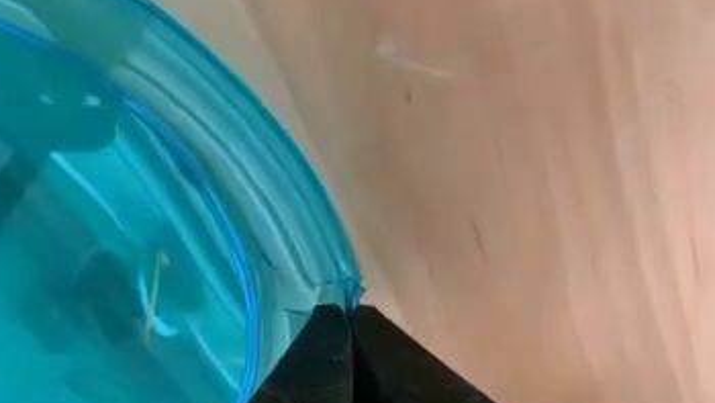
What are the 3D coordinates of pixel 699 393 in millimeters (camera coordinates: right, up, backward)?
(70, -40, -143)

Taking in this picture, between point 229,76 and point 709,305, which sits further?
point 709,305

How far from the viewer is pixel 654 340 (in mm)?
134

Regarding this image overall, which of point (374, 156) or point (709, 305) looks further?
point (709, 305)

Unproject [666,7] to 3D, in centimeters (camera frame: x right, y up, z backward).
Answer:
(4.4, 2.8, -10.1)

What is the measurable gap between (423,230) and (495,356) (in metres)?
0.034

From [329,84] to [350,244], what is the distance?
2.9 cm

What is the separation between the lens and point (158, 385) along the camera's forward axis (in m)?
0.129

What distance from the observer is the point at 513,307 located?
0.416 ft

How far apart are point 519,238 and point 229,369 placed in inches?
2.36

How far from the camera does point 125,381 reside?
128 millimetres

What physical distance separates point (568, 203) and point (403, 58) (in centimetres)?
4.0

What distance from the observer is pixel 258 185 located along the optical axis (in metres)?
0.110

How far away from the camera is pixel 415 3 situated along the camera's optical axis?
96 mm

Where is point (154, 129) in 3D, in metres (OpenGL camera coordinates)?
(-0.033, 0.012, -0.105)

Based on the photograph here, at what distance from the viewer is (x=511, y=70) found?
0.103 m

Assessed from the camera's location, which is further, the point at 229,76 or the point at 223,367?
the point at 223,367

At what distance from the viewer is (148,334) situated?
4.86 inches

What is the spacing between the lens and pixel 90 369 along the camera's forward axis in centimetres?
12.7

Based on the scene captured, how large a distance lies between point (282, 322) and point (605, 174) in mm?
62

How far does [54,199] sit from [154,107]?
0.085 feet
